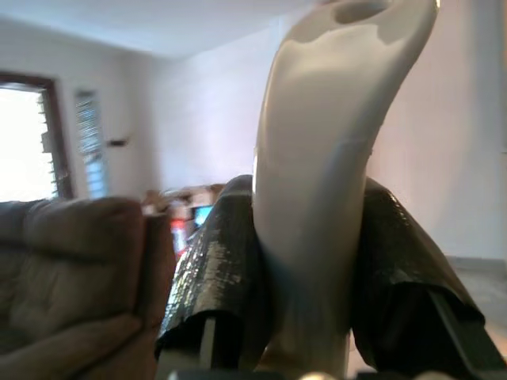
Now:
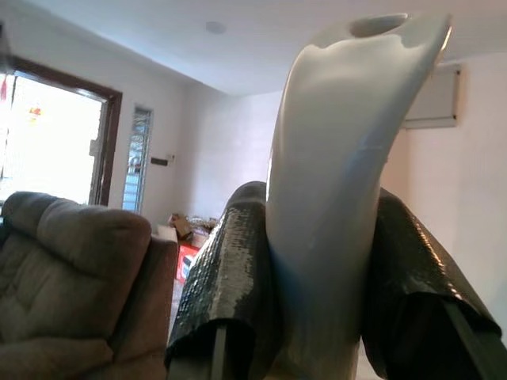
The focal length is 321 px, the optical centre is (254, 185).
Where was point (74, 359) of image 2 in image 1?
[109, 334]
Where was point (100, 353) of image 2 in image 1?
[129, 325]
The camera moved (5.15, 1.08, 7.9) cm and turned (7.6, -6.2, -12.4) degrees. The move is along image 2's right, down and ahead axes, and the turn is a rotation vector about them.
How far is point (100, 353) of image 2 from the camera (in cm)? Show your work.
Match in image 1: (129, 325)
Lens distortion: small
Without the rotation = (129, 325) rotated by (-7.6, 6.2, 12.4) degrees = (129, 344)
Shift in x = 129 − 100 = 29 px
Pixels from centre = 129 − 254 = -125 px
Depth = (focal length × move right − pixels from centre × move ahead) ÷ shift = (321 × 5.15 − (-125) × 7.9) ÷ 29 = (1653.15 − (-987.5)) ÷ 29 = 2640.65 ÷ 29 = 91.1 cm
